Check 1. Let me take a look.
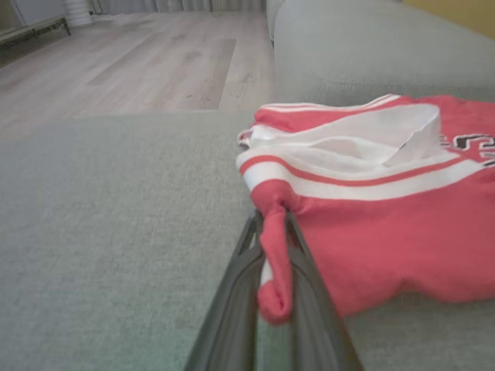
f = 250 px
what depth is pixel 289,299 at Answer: about 0.06 m
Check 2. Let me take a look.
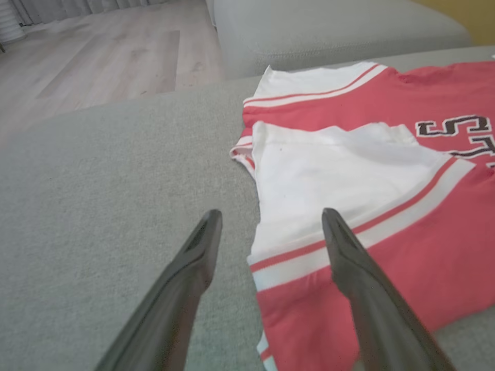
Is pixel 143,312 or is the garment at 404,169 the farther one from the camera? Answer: the garment at 404,169
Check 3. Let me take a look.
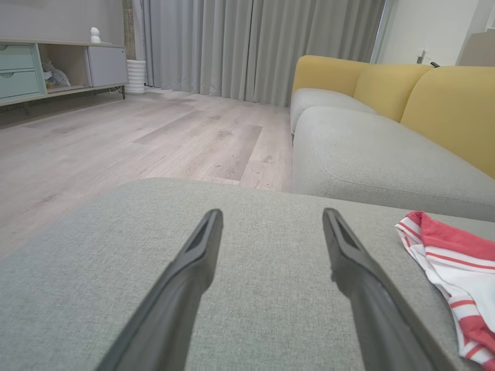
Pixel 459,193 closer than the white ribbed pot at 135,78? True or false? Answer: true
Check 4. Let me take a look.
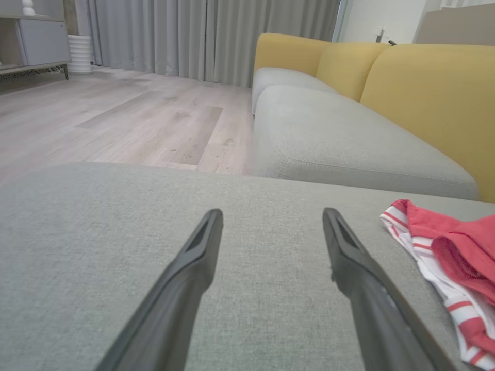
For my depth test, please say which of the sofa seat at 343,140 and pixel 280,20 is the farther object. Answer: pixel 280,20
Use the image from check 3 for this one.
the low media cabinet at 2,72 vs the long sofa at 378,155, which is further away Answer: the low media cabinet
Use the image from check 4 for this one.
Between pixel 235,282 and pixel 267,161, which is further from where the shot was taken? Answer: pixel 267,161
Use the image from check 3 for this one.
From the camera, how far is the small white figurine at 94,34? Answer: about 2.39 m
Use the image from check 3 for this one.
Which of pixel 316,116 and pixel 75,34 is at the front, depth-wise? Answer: pixel 316,116
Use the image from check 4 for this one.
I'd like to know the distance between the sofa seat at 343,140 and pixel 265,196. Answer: about 0.40 m
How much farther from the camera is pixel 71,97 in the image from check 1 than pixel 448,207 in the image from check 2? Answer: 1.12 m
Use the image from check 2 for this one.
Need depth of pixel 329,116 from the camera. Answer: about 0.22 m
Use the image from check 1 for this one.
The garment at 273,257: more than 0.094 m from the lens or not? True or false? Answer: false
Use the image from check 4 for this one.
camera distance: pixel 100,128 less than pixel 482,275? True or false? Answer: false
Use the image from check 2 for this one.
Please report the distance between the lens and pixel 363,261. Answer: about 0.07 m
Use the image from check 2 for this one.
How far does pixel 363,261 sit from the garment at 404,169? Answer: about 0.11 m
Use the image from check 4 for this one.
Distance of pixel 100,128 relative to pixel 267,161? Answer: about 1.23 m
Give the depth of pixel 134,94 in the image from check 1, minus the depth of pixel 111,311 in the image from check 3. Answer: 1.06 m
